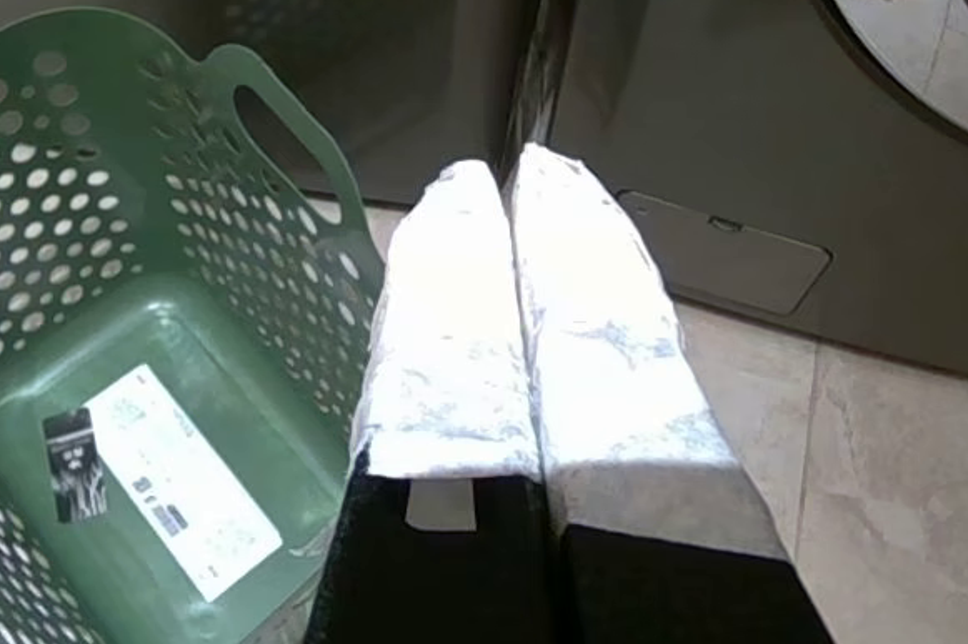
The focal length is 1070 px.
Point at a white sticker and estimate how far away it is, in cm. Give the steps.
Location: (194, 503)
Edges: (105, 390), (248, 573)
Apparent size = √((248 − 105)² + (573 − 390)²) = 232 px
Actual size ≈ 19.3 cm
Depth = focal length × actual size / apparent size = 1070 × 19.3 / 232 = 89.0 cm
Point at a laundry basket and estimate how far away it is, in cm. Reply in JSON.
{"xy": [39, 253], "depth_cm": 82.2}
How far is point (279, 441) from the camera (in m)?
0.867
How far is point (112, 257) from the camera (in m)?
0.876
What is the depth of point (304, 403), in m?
0.864
